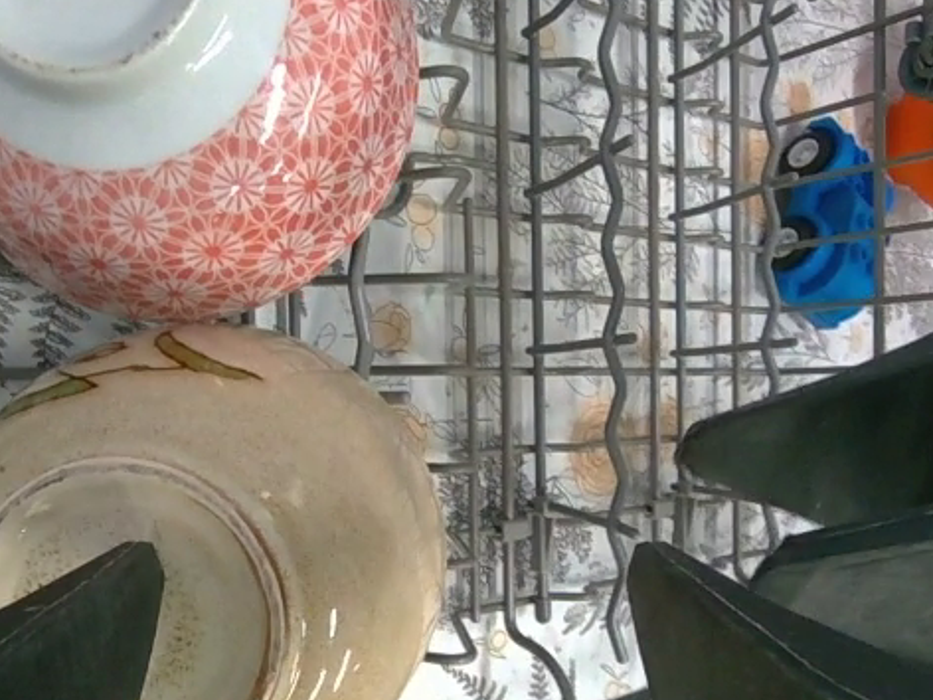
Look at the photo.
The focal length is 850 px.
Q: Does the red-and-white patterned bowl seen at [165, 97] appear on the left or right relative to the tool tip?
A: Left
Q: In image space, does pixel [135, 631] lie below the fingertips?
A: Yes
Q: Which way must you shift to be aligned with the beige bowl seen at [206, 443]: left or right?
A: Left
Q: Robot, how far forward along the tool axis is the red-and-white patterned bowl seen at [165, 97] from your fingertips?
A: Approx. 2.6 inches
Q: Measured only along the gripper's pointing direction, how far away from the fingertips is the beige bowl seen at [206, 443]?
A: Approx. 0.6 inches
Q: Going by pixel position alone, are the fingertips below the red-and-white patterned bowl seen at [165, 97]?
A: Yes
